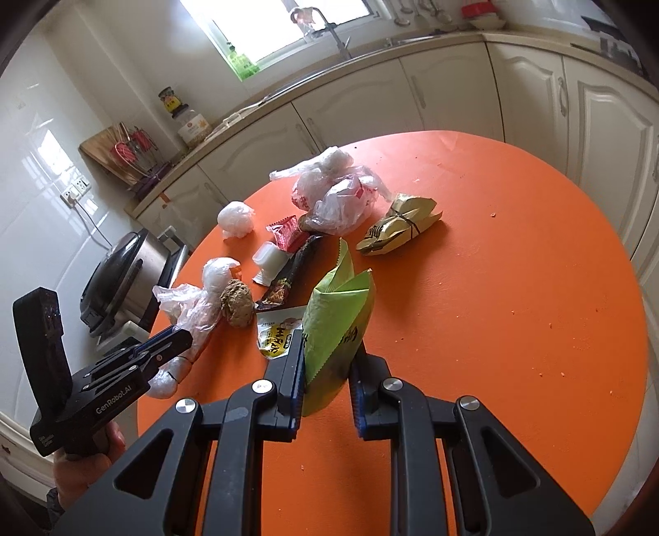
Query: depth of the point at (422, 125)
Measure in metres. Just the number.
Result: 0.84
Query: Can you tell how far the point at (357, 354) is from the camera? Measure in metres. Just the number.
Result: 0.10
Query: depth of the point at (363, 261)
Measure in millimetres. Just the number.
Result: 215
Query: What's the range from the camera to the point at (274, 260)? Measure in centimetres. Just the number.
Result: 25
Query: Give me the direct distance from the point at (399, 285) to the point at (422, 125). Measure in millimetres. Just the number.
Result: 941
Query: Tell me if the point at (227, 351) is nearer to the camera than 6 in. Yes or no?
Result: no
